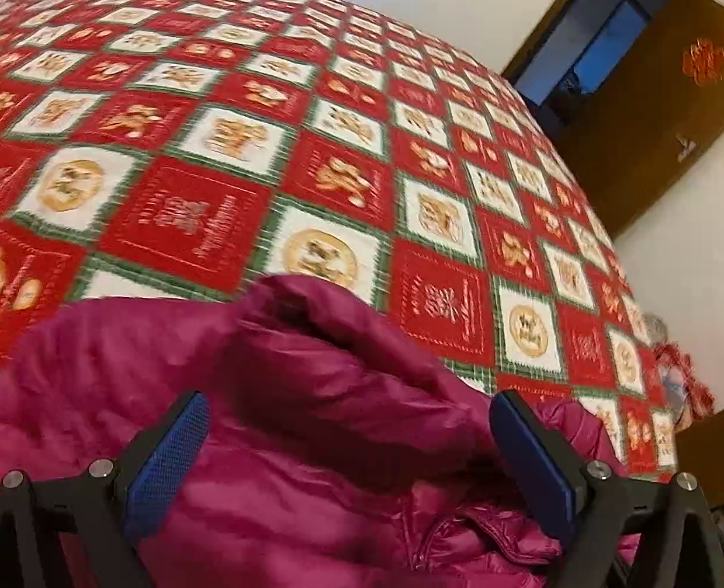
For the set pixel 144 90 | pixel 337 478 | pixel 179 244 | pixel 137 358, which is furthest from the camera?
pixel 144 90

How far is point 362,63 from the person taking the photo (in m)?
0.458

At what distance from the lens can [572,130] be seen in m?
1.993

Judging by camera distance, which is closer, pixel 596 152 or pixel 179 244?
pixel 179 244

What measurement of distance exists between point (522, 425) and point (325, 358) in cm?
7.6

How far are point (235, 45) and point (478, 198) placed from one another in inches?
13.76

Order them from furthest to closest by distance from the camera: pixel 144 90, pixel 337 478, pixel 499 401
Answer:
pixel 144 90
pixel 337 478
pixel 499 401

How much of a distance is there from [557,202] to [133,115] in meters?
0.532

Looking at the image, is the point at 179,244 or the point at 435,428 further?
the point at 179,244

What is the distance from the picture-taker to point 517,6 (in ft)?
4.203

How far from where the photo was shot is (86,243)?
16.1 cm

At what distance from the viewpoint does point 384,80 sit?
1.465 feet

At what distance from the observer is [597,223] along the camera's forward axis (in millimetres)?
517

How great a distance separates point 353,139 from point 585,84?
12.557 feet

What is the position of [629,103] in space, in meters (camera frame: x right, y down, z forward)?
(1.654, -1.157, 1.511)

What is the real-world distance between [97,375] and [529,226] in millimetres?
416

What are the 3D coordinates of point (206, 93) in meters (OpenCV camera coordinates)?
(-0.142, -0.186, 0.272)

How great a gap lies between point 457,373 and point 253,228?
0.163m

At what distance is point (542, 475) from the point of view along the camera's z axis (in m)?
0.072

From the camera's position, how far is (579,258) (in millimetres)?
398

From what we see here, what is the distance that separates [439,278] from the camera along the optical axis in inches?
10.44

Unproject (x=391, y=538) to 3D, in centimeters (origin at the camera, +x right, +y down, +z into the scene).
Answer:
(1.5, 11.6, 14.2)

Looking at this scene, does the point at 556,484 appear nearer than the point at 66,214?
Yes
